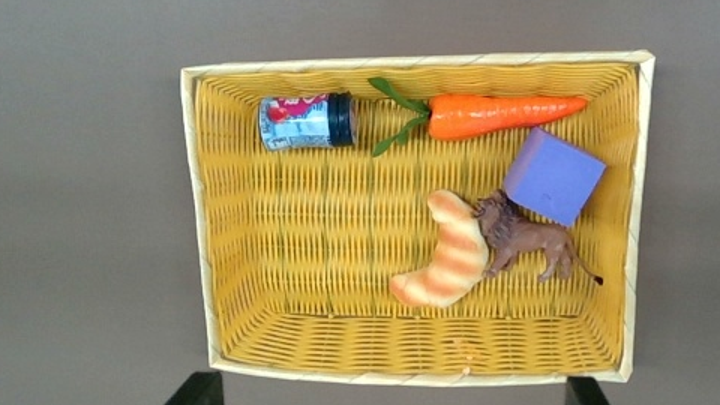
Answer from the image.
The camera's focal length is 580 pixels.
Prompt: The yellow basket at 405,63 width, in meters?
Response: 0.382

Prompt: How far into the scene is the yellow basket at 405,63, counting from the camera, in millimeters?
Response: 470

